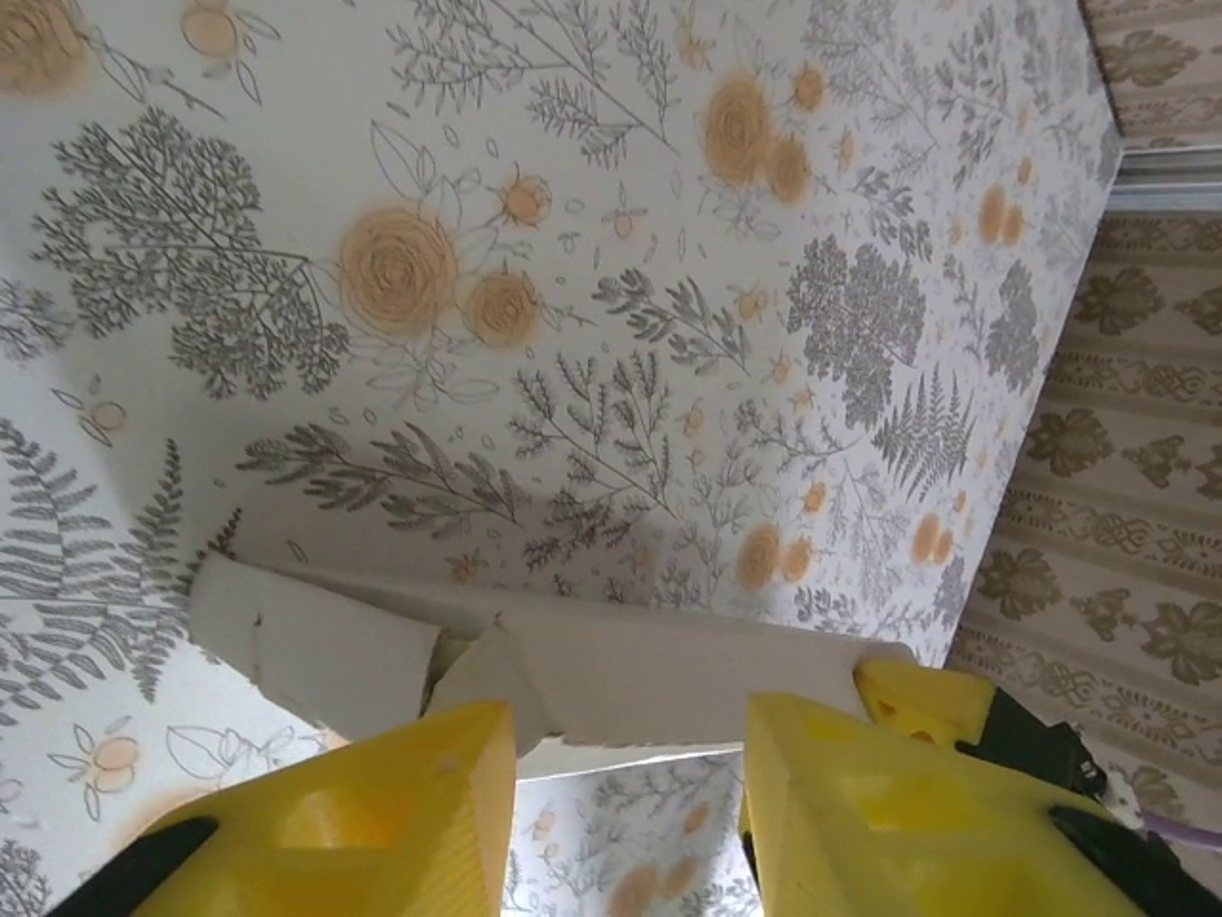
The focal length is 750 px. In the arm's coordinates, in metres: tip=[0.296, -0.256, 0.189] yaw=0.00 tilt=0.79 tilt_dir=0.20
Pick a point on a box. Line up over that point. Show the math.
Box: at (650, 669)
Where the gripper would land: (205, 457)
Error right in the picture ≈ 0.039 m
Error up in the picture ≈ -0.026 m
Picture right, in the arm's axes = (cos(yaw), sin(yaw)) = (cos(0.00), sin(0.00)) = (1.000, 0.000)
Picture up, in the arm's axes = (-sin(yaw), cos(yaw)) = (0.000, 1.000)
Move = error right * picture right + error up * picture up = 0.039 * (1.000, 0.000) + (-0.026) * (0.000, 1.000) = (0.039, -0.026) m
New position = tip + move = (0.296, -0.256) + (0.039, -0.026) = (0.335, -0.282) m
Distance to move = sqrt(0.039^2 + (-0.026)^2) = 0.047 m
Lined up to begin with (within 0.02 m)? 0.047 >= 0.02, so no
